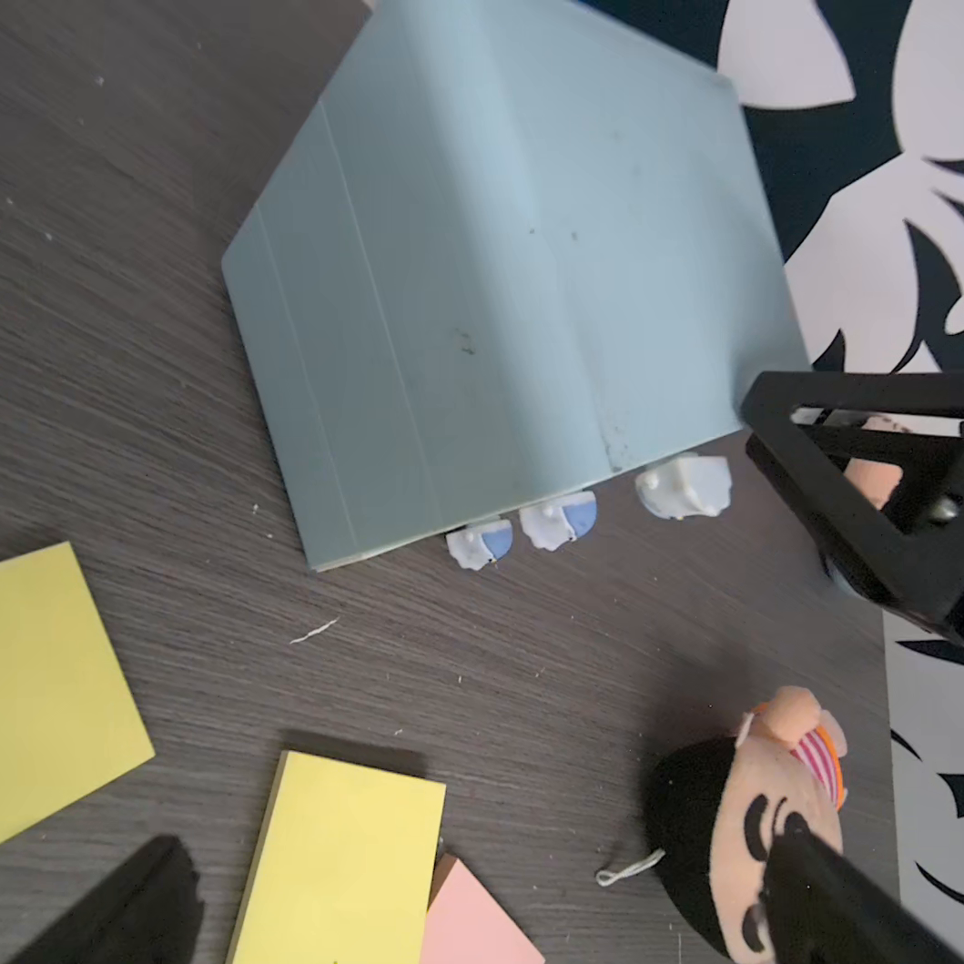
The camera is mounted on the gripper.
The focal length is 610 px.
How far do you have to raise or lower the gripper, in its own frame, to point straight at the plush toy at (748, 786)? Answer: down: 7.1 inches
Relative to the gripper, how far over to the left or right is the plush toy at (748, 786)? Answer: right: 6.0 inches
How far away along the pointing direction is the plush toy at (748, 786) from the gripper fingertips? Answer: about 6.9 inches
